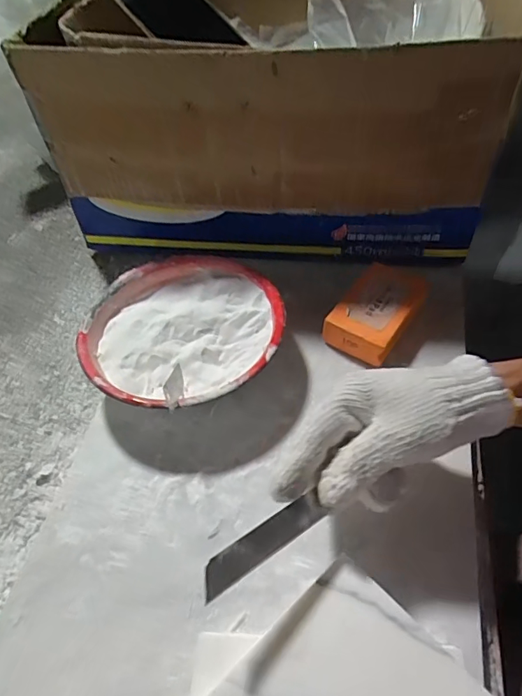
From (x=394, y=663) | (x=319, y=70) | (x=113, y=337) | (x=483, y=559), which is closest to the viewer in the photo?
(x=394, y=663)

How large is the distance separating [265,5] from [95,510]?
22.85 inches

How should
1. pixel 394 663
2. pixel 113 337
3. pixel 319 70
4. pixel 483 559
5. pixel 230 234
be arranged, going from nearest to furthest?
pixel 394 663 < pixel 483 559 < pixel 319 70 < pixel 113 337 < pixel 230 234

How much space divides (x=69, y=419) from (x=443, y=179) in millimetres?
389

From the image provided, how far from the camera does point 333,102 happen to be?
37.6 cm

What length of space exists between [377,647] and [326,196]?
1.182ft

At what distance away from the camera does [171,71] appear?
386mm

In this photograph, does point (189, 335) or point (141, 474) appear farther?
point (189, 335)

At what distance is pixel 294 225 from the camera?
0.486 metres

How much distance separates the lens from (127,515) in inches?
13.95

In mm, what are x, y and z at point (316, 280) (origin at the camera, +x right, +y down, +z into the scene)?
(59, -71, 520)

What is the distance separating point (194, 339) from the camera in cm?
42.8

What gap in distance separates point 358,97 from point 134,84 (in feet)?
0.579

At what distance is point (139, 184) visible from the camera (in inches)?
18.88

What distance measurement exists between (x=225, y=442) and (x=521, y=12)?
419 mm

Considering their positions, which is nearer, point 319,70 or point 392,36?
point 319,70

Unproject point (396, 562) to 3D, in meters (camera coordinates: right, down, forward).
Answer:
(0.091, 0.144, 0.318)

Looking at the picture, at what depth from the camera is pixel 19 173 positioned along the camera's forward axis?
2.319ft

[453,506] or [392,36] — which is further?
[392,36]

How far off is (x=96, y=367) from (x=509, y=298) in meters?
1.398

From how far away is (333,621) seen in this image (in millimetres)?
272

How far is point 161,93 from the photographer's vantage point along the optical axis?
0.402 meters

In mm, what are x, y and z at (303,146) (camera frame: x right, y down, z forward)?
(35, -165, 410)
